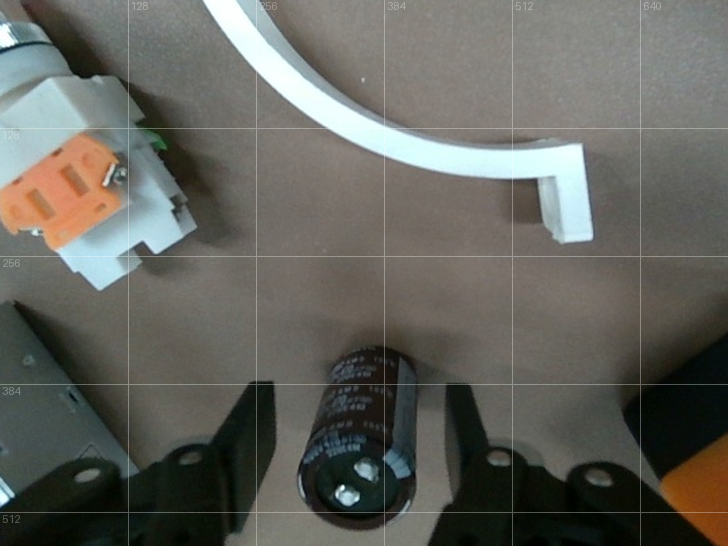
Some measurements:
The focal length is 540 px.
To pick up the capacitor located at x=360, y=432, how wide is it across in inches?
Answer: around 1.1 inches
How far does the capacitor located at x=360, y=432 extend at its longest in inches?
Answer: around 1.9 inches
